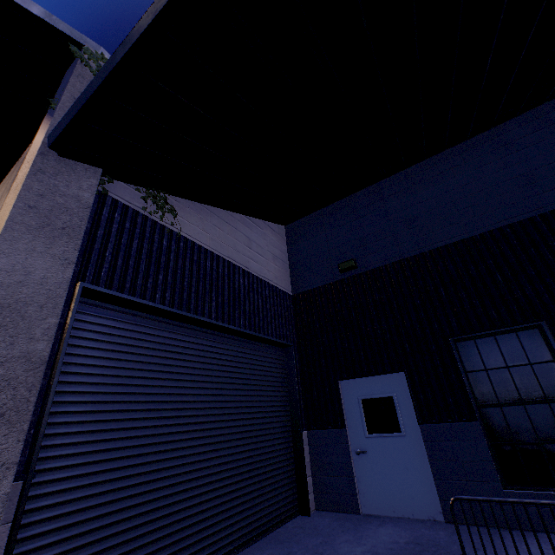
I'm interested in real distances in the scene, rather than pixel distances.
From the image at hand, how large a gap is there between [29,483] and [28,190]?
2960 millimetres

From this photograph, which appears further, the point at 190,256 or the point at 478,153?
the point at 478,153

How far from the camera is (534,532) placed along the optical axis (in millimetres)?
2406

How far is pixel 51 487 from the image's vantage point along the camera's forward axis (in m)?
2.81

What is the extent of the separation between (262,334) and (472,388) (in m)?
4.25

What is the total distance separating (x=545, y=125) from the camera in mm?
5910

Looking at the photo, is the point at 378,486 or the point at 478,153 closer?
the point at 378,486

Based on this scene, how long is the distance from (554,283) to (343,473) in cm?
546

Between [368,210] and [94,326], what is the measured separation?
6.83 metres

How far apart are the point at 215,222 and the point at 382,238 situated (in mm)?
4210

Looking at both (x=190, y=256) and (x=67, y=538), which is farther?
(x=190, y=256)

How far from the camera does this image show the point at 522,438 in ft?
15.3

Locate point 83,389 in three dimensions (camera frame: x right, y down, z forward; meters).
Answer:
(-2.30, 1.33, 3.29)

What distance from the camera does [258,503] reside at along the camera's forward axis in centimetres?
495

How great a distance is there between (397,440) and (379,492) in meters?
1.05

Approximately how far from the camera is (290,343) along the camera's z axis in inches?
279

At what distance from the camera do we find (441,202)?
6.61m

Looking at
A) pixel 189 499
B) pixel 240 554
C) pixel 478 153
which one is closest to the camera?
pixel 189 499

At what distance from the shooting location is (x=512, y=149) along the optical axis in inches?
241

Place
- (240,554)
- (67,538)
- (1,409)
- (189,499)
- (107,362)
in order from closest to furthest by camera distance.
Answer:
(1,409) → (67,538) → (107,362) → (189,499) → (240,554)

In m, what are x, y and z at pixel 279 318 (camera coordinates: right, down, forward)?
(0.06, 1.06, 7.17)

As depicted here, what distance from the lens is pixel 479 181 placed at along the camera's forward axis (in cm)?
629

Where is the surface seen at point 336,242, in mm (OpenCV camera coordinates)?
(1691, -1000, 7898)
